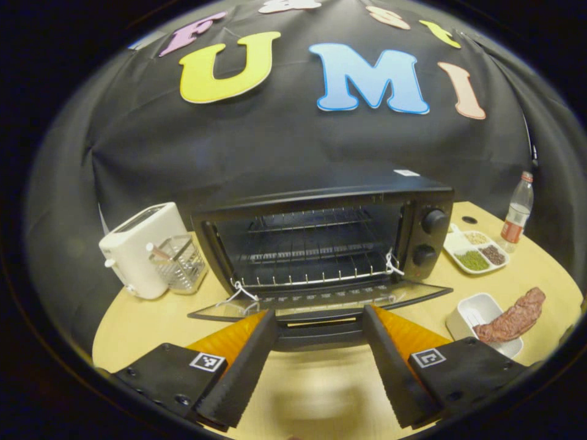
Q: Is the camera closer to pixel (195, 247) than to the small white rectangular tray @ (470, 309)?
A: nope
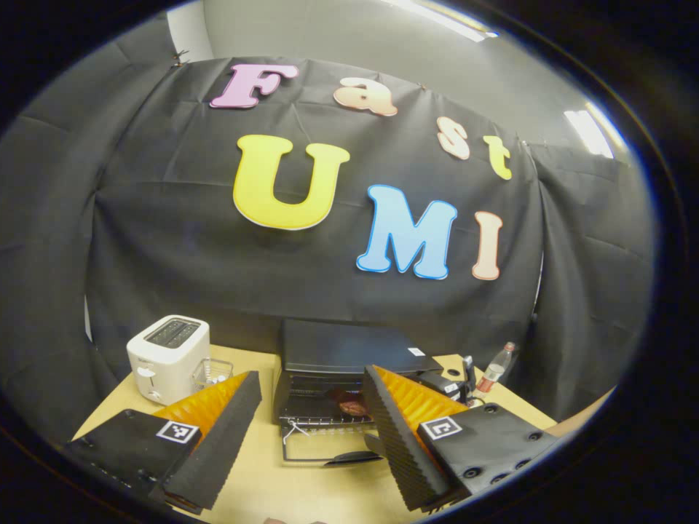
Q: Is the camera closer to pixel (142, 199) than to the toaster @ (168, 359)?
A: nope
